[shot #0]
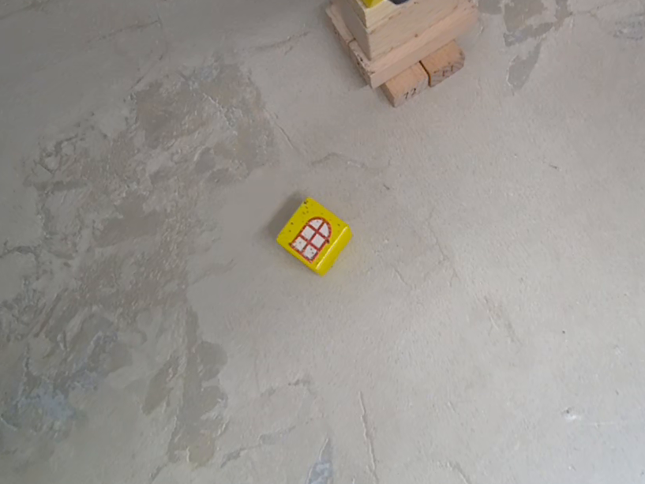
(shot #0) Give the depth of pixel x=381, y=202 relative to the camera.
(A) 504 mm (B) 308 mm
B
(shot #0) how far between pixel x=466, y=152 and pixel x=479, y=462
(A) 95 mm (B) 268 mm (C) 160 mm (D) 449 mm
C
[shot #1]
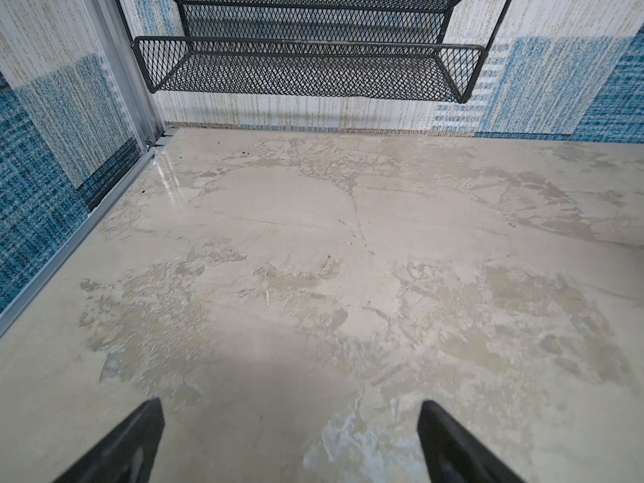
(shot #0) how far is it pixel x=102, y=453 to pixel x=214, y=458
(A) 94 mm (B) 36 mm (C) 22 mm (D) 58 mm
D
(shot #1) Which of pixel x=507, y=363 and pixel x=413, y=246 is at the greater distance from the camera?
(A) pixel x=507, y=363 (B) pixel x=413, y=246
B
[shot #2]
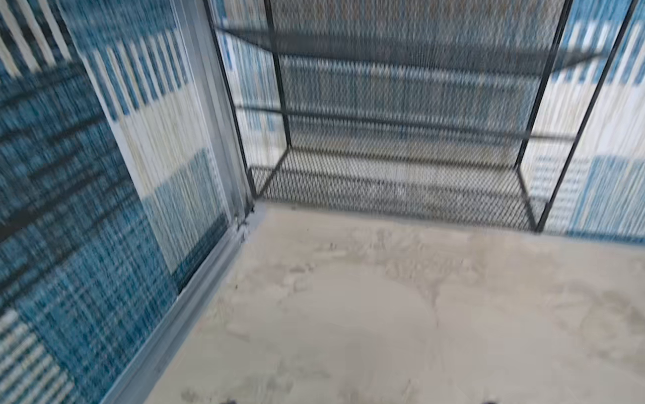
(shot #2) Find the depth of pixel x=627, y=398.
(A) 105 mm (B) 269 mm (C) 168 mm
B
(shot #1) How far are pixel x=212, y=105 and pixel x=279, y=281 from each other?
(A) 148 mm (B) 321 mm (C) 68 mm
B
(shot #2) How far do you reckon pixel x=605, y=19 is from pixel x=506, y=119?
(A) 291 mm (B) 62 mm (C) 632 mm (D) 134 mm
D
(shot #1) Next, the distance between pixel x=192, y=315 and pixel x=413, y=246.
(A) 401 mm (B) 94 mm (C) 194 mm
C
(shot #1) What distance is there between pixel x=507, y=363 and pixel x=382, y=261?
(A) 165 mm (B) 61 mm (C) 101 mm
C
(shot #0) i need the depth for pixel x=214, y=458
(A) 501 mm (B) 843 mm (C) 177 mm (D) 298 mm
D
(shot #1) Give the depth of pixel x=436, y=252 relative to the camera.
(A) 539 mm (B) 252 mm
B
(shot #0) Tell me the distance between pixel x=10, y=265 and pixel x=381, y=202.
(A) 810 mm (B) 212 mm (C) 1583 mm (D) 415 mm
B
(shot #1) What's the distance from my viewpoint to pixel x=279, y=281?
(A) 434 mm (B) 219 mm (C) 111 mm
B
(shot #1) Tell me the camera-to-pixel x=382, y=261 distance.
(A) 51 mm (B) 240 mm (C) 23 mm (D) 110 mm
B
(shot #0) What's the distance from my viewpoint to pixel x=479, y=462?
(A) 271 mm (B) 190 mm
A
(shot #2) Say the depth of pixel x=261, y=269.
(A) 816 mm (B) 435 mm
B
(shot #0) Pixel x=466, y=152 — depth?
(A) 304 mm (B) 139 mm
A
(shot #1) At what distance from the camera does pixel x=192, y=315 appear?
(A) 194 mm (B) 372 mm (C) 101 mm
A
